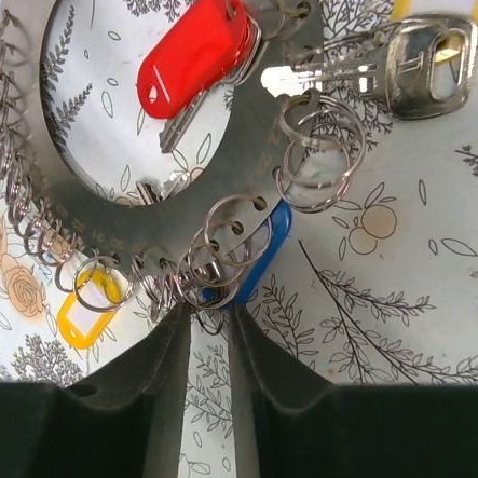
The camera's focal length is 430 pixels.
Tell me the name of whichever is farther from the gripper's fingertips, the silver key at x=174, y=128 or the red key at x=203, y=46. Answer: the red key
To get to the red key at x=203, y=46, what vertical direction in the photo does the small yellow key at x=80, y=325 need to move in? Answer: up
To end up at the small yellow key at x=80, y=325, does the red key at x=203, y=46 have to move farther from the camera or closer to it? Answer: farther
